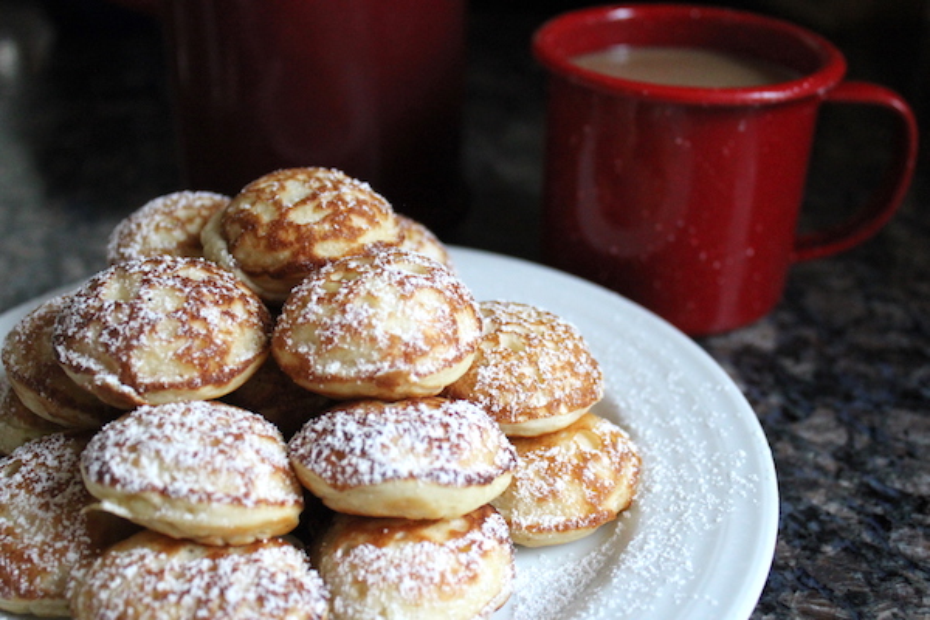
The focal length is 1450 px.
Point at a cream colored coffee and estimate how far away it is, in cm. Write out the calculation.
Pixel: (684, 67)
Edges: (572, 59), (797, 75)
Size in pixels = sqrt((797 - 572)^2 + (75 - 59)^2) = 226 px
Actual size: about 6.6 cm
Depth = focal length * actual size / size in pixels = 1450 * 6.6 / 226 = 42.3 cm
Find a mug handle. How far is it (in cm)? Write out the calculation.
Pixel: (884, 189)
Edges: (840, 251), (896, 93)
Size in pixels = sqrt((896 - 840)^2 + (251 - 93)^2) = 168 px
Actual size: about 5.0 cm
Depth = focal length * actual size / size in pixels = 1450 * 5.0 / 168 = 43.2 cm
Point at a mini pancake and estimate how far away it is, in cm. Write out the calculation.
Pixel: (403, 458)
Edges: (290, 456), (515, 459)
Size in pixels = sqrt((515 - 290)^2 + (459 - 456)^2) = 225 px
Actual size: about 4.8 cm
Depth = focal length * actual size / size in pixels = 1450 * 4.8 / 225 = 30.9 cm
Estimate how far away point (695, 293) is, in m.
0.416
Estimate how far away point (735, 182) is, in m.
0.399
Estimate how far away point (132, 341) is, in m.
0.316
